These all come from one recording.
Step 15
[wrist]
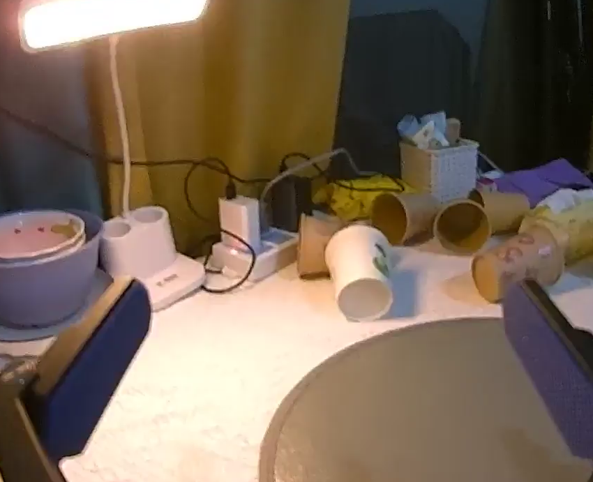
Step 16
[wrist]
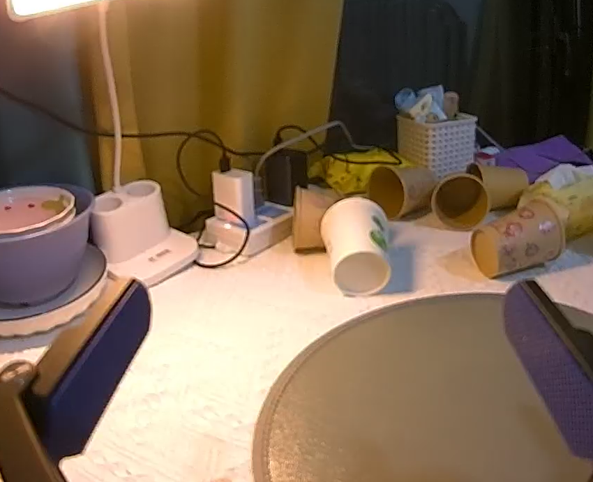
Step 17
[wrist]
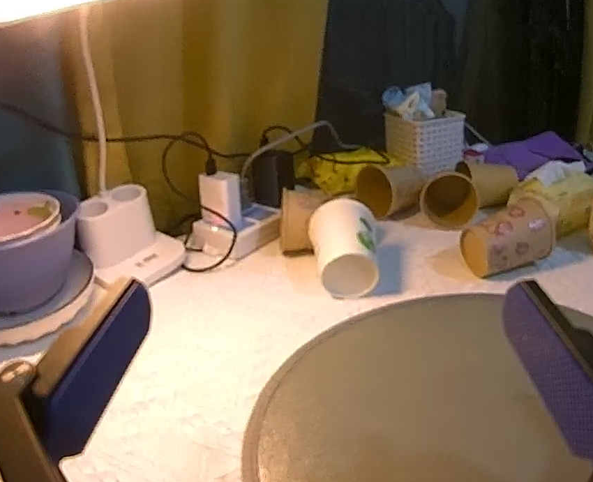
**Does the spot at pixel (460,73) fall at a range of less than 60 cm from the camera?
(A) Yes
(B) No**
B

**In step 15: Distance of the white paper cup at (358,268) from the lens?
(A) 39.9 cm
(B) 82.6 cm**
A

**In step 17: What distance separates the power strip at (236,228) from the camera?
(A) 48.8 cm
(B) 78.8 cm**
A

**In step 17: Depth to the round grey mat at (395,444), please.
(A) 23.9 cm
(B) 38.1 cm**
A

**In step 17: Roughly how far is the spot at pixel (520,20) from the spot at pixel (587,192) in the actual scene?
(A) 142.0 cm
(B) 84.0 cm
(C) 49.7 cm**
B

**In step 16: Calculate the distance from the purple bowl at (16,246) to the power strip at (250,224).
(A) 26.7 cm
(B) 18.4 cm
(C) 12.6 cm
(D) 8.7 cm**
A

